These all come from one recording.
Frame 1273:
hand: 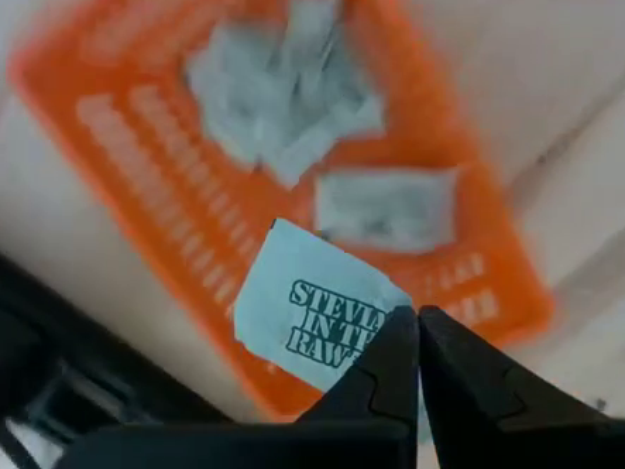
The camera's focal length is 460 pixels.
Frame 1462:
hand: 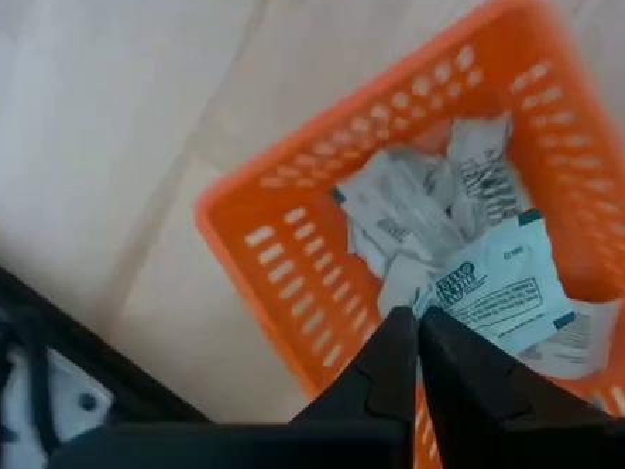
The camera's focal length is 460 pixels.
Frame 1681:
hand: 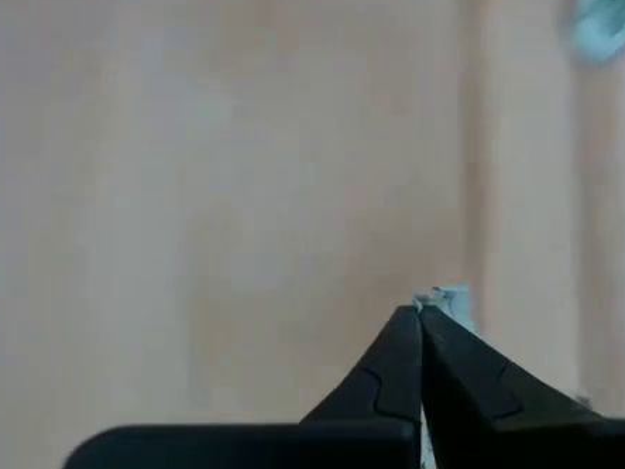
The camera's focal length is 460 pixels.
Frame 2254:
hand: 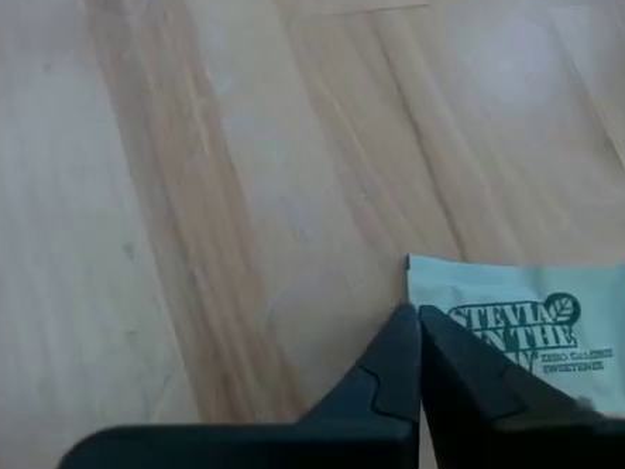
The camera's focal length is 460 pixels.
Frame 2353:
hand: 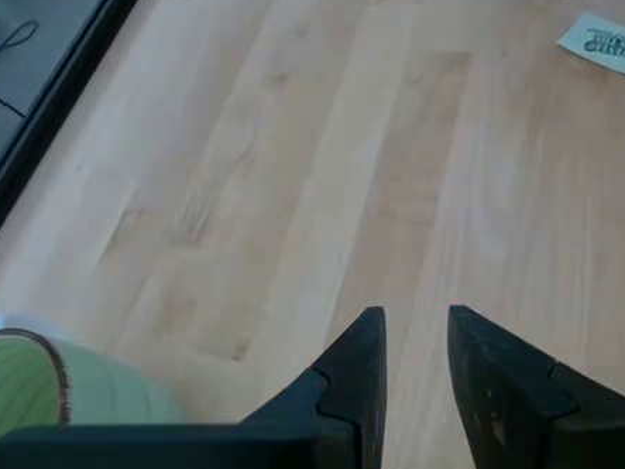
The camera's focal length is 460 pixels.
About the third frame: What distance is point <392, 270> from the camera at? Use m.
0.178
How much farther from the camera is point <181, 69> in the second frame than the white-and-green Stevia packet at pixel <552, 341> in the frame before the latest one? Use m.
0.085
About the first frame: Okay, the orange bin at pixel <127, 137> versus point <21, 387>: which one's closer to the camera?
orange bin at pixel <127, 137>
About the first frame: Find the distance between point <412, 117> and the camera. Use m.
0.177
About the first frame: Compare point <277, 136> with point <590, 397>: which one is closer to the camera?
point <277, 136>
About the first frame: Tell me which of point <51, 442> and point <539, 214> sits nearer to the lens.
point <539, 214>
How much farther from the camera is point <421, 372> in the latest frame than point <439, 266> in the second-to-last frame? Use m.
0.127
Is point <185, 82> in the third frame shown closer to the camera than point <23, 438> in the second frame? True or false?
true
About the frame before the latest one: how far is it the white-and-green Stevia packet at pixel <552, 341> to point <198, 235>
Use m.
0.093
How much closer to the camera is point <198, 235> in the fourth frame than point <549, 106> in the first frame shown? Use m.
0.062
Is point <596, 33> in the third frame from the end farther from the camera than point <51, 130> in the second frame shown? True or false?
false
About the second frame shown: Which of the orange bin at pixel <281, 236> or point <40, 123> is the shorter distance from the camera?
orange bin at pixel <281, 236>
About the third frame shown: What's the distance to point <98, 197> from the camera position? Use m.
0.181
